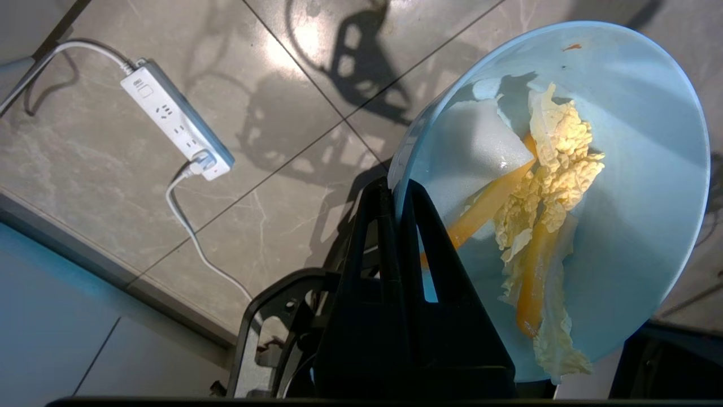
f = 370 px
The breadth of the power strip at (x=149, y=86) is about 6.4 centimetres.
The depth at the power strip at (x=149, y=86) is 59.5 centimetres.
